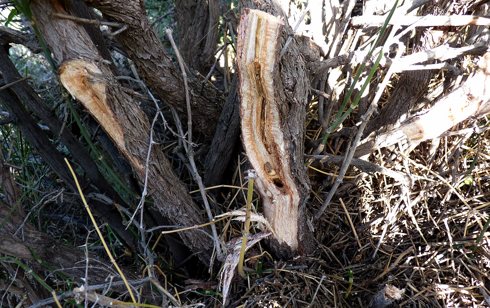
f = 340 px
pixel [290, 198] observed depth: 43.7 centimetres
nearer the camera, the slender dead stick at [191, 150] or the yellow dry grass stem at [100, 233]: the yellow dry grass stem
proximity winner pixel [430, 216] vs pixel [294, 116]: pixel [294, 116]
